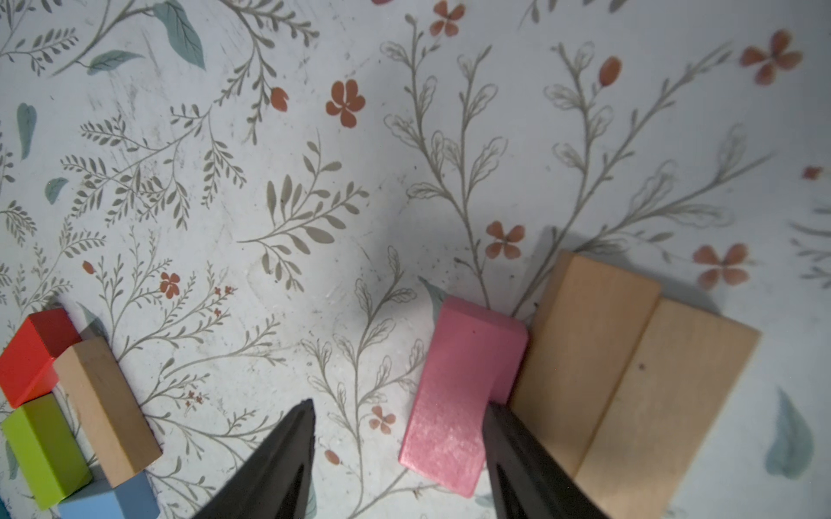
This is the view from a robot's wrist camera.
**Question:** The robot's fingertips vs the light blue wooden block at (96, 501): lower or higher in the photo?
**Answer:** Higher.

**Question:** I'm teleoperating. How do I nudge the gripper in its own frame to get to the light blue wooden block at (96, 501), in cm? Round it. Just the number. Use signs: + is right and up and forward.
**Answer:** (-18, -10, 3)

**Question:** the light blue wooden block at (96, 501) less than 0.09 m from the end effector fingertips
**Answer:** Nope.

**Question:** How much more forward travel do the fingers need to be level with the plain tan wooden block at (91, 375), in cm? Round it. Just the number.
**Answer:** 5

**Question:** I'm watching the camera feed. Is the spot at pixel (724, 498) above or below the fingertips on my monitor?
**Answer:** Below.

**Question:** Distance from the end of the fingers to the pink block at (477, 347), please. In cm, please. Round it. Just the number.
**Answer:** 3

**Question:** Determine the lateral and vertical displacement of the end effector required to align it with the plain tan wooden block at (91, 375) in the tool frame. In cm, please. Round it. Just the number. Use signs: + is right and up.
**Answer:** (-17, -4)

